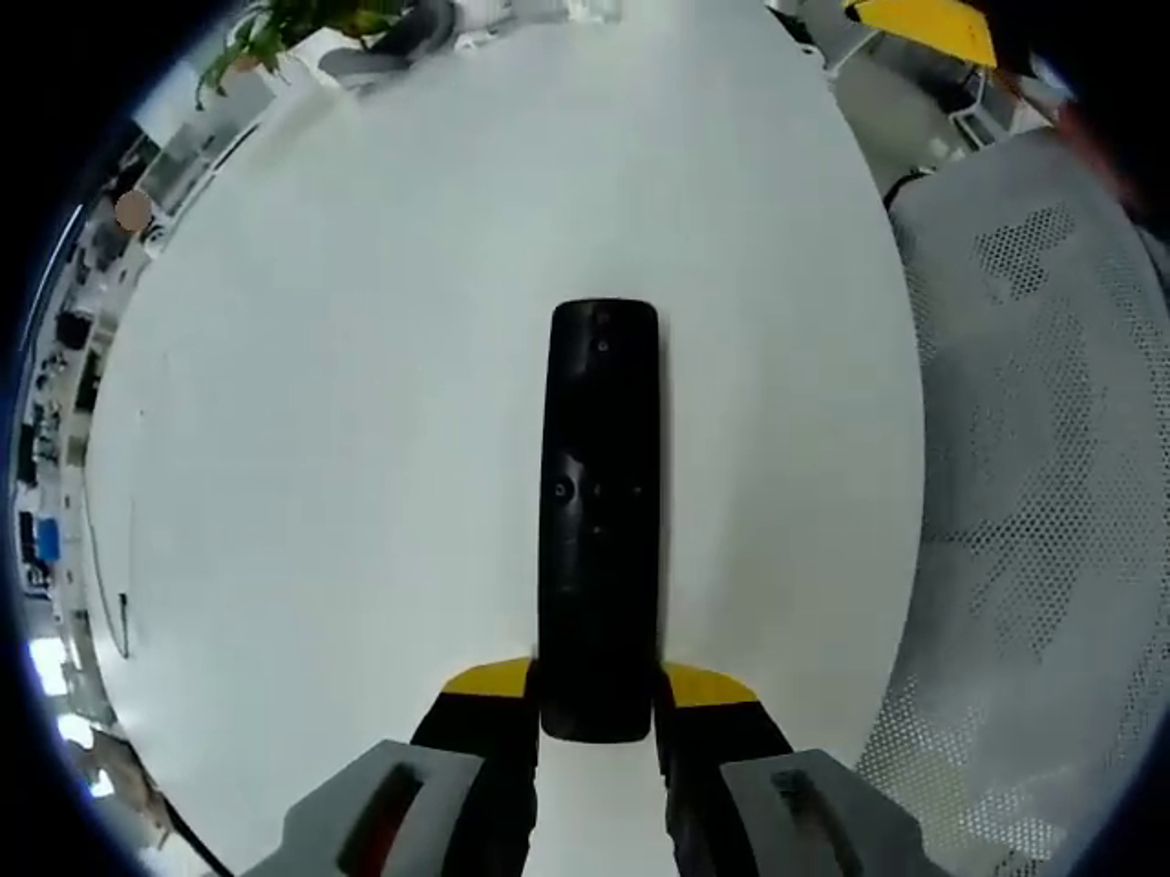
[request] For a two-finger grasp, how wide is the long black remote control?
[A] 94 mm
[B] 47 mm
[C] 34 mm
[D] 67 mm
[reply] C
